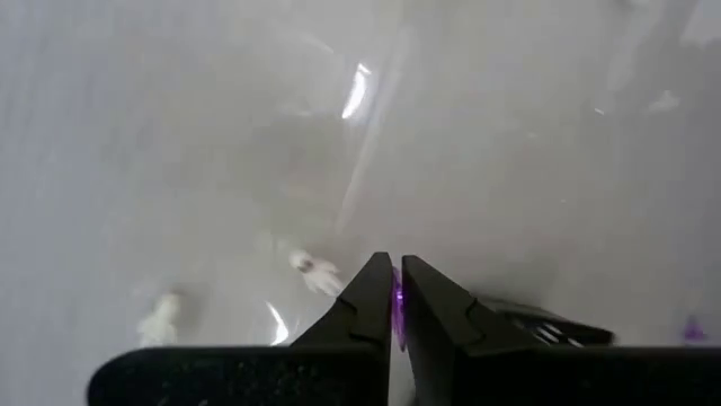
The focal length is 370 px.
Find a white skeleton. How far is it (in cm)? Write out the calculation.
Position in the image: (319, 271)
Edges: (309, 287), (322, 258)
Size in pixels = sqrt((322 - 309)^2 + (287 - 258)^2) = 32 px
Actual size: about 2.0 cm
Depth = focal length * actual size / size in pixels = 370 * 2.0 / 32 = 23.1 cm
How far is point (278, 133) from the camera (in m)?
0.198
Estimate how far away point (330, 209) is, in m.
0.219
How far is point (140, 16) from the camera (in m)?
0.166
